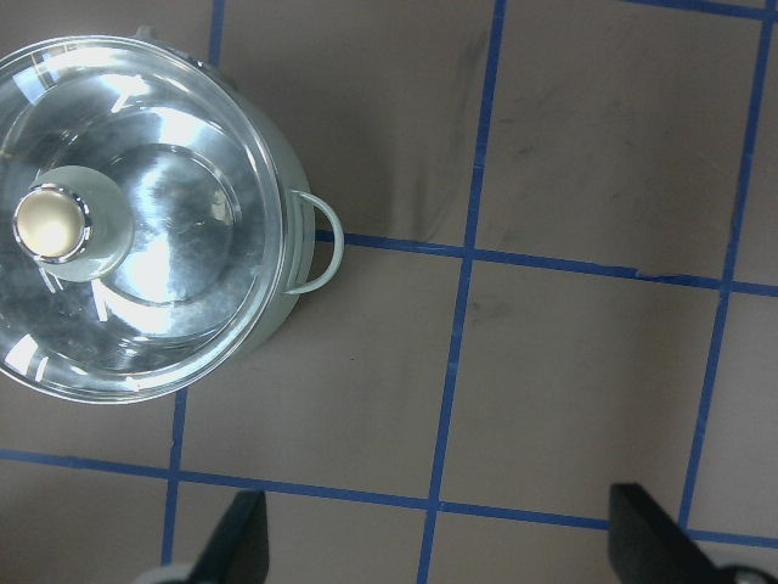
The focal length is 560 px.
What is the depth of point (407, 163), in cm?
49.5
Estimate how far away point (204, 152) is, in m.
0.422
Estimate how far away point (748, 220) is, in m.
0.501
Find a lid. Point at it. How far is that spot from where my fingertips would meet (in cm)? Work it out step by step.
Where the fingertips would meet: at (434, 499), depth ≈ 16.0 cm
Lid: at (182, 292), depth ≈ 43.3 cm
Forward = object depth - fingertip depth = 43.3 - 16.0 = 27.3 cm
Right of the fingertips ≈ -17.5 cm
Down from the fingertips ≈ -5.7 cm
Distance = √(forward² + right² + down²) = √(27.3² + (-17.5)² + (-5.7)²) = 32.9 cm
